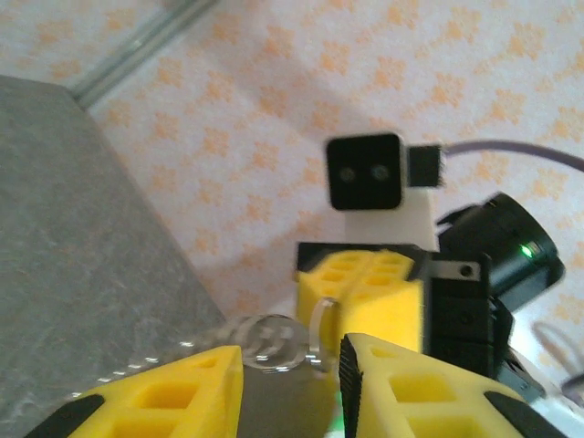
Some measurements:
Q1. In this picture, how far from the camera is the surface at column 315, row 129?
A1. 61.0 centimetres.

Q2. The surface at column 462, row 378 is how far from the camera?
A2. 6.7 centimetres.

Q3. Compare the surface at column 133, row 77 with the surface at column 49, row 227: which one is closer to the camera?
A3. The surface at column 49, row 227.

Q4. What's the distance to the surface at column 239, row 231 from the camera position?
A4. 67.3 centimetres.

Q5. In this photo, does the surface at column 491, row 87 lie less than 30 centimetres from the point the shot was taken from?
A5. No.

